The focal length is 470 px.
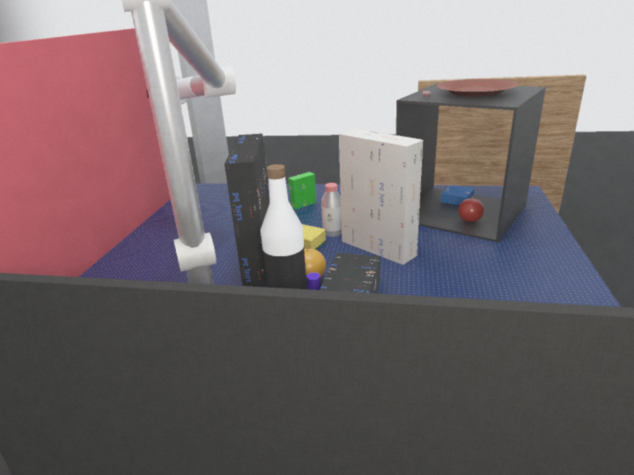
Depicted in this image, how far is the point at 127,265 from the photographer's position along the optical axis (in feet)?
3.72

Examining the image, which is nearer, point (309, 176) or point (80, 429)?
point (80, 429)

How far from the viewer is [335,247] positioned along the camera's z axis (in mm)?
1161

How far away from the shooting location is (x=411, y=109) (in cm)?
121.2

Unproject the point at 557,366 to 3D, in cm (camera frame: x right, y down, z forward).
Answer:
(29.8, 16.0, 58.1)

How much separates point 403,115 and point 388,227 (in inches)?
12.39

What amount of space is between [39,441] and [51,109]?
2.258ft

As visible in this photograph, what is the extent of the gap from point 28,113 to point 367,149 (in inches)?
28.09

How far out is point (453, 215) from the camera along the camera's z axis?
127.6 cm

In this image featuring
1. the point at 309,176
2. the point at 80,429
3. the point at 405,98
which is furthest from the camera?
the point at 309,176

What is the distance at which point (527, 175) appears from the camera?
125.1 cm

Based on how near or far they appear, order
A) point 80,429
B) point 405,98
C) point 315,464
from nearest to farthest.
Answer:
point 315,464 → point 80,429 → point 405,98

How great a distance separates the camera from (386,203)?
3.404 ft

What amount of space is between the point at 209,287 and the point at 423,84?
2.05m

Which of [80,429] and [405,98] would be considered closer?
[80,429]

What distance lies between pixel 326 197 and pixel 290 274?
0.39 metres

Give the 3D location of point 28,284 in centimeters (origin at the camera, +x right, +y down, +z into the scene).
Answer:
(-42.7, 7.0, 67.9)

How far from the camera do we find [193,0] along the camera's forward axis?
2459mm

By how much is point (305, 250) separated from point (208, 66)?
0.42m

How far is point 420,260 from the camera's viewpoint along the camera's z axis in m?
1.08

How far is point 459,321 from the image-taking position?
57.7 centimetres

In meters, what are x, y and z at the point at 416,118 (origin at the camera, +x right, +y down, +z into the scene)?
(0.262, -0.316, 1.246)
